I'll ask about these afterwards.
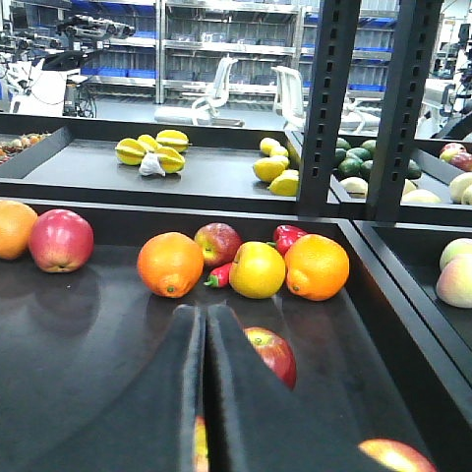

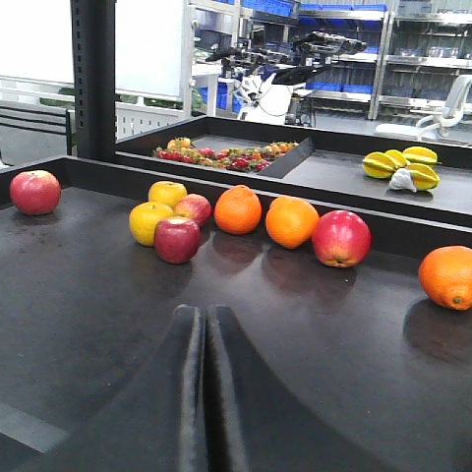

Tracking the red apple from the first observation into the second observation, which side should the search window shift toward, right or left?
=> Right.
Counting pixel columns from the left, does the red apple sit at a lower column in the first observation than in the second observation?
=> Yes.
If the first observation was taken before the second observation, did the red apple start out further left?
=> Yes.
